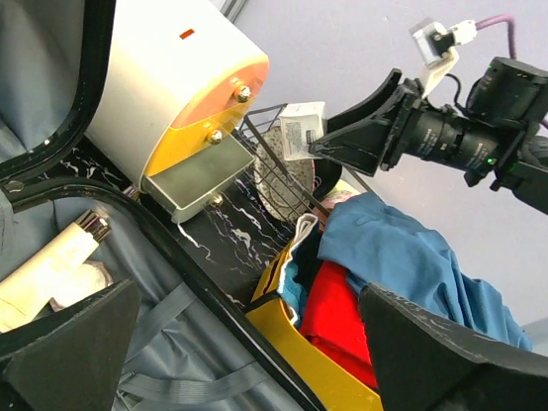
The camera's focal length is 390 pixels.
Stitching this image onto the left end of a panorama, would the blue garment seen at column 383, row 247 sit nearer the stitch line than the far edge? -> yes
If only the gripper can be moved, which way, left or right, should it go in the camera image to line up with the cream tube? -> left
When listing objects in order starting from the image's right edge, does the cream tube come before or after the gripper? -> after
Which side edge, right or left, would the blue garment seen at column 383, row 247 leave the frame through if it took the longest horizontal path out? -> left
